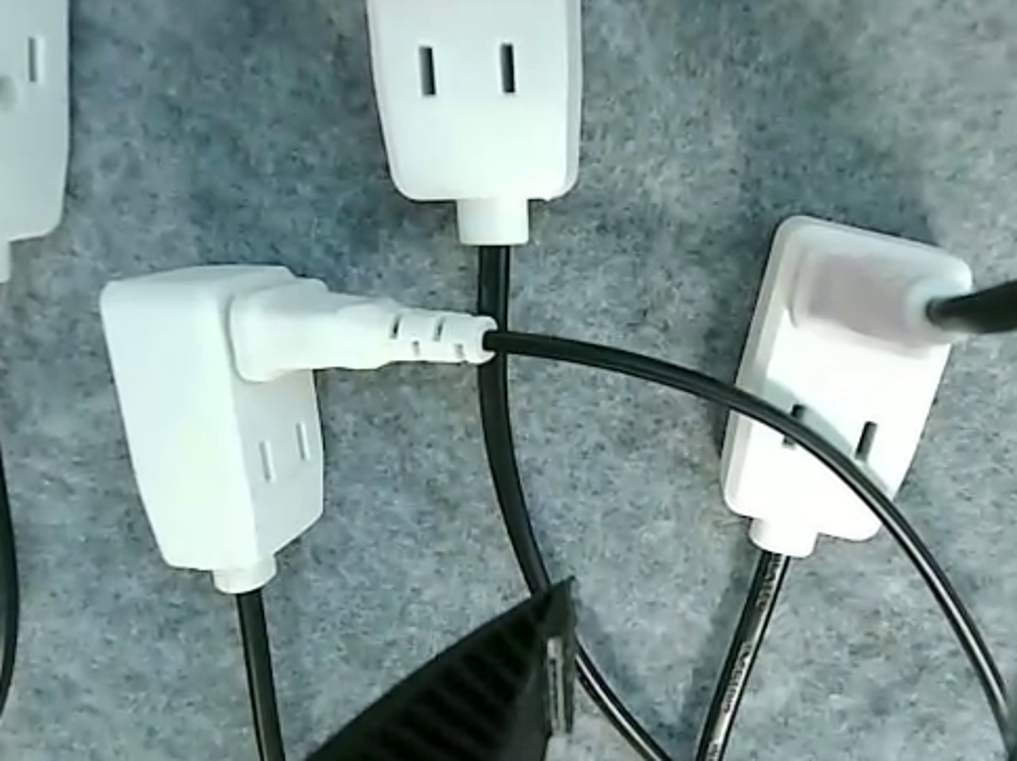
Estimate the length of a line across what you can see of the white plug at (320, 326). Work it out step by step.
Real span ~ 4.5 cm
Edges: (230, 335), (468, 314)
Span in pixels = sqrt((468 - 230)**2 + (335 - 314)**2) = 239 px
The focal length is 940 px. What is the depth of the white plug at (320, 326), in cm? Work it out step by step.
Distance from the camera = focal length * real span / span in pixels = 940 * 4.5 / 239 = 17.7 cm
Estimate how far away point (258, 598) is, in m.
0.216
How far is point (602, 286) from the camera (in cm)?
19.7
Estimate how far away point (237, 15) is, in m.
0.196
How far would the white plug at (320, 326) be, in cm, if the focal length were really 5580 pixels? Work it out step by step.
Distance from the camera = focal length * real span / span in pixels = 5580 * 4.5 / 239 = 105.1 cm
